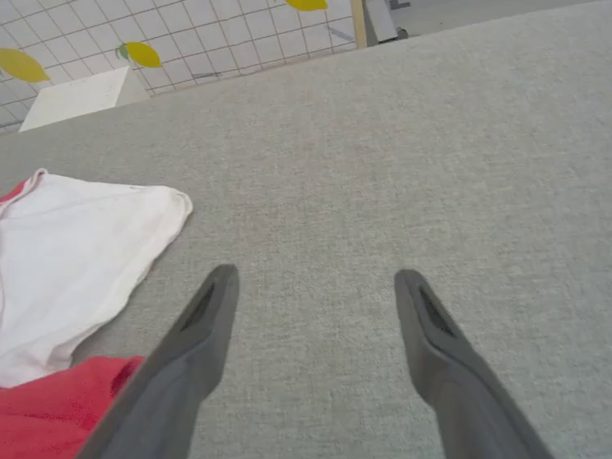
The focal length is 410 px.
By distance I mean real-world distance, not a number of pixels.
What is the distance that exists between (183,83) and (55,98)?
26.7 centimetres

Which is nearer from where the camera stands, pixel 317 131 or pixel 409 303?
pixel 409 303

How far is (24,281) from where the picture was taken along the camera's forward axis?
21.8 cm

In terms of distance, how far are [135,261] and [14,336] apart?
69 mm

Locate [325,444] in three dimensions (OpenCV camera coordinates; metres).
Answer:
(0.008, 0.083, 0.154)

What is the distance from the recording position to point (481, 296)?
0.173 metres

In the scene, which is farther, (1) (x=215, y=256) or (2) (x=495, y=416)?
(1) (x=215, y=256)

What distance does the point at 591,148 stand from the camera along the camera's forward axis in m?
0.207

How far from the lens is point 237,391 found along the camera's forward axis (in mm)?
172

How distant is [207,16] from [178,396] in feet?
2.693

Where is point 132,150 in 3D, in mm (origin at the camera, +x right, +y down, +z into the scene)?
(-127, -58, 296)

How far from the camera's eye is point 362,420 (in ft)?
0.512

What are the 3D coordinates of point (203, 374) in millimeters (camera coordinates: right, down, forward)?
(-21, 30, 81)

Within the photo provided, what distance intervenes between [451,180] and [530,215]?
0.041 m

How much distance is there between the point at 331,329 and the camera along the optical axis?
178 mm

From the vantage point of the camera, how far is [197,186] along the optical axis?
252 mm

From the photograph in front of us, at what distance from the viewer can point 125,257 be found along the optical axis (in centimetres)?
22.4

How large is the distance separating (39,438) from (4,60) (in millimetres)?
921

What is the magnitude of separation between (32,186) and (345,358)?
232mm

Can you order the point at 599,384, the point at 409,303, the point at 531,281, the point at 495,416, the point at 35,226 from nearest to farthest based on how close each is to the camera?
the point at 495,416 < the point at 409,303 < the point at 599,384 < the point at 531,281 < the point at 35,226

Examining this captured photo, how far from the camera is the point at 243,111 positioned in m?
0.296

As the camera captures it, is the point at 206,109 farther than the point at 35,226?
Yes

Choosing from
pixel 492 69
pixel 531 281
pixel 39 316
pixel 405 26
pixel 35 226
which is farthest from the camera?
pixel 405 26
